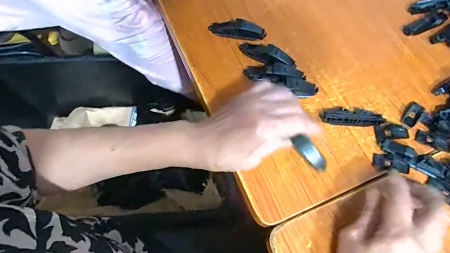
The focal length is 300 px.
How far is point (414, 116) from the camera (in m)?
0.391
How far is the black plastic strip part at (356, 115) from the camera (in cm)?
38.9
